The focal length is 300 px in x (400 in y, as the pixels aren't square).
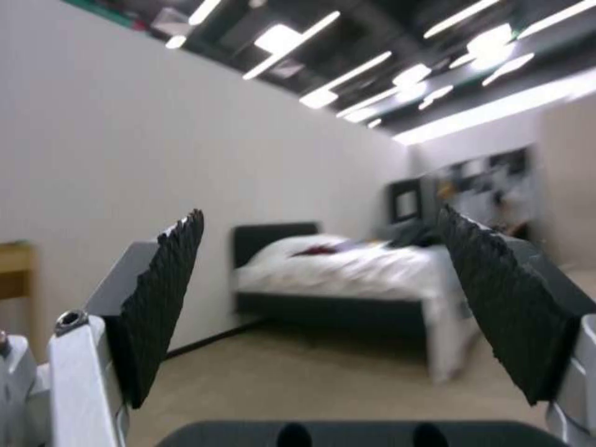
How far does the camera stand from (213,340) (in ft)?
8.94

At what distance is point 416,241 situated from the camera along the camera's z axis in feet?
6.79

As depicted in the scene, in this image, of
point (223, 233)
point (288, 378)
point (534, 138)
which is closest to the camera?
point (288, 378)

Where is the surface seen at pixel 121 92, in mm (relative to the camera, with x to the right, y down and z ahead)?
(-1405, -780, 2370)

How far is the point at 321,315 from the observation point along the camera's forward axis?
226.0 centimetres

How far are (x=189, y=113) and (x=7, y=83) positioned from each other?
3.980 feet

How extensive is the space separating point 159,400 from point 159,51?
2.13 metres

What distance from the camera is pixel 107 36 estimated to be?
233.5 centimetres

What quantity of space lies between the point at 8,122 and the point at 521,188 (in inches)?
219.26

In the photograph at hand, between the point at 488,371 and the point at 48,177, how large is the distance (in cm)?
288.8

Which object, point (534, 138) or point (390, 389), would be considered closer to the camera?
point (390, 389)

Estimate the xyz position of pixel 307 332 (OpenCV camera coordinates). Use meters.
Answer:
(0.080, 0.728, 2.691)

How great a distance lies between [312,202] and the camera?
3903mm

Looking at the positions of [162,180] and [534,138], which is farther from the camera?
[534,138]

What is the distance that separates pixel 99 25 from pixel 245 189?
1.56 meters

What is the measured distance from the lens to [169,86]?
2.66 metres

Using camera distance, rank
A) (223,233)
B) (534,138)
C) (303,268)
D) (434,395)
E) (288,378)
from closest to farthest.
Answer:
(434,395) → (288,378) → (303,268) → (223,233) → (534,138)

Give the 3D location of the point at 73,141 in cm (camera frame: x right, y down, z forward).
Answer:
(-159.6, -43.7, 211.6)

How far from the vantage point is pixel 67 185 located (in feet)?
6.80

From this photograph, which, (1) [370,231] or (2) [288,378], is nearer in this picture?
(2) [288,378]

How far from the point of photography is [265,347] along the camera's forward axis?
8.030ft

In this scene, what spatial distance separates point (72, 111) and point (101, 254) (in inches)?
31.04

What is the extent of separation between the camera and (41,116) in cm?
199.9
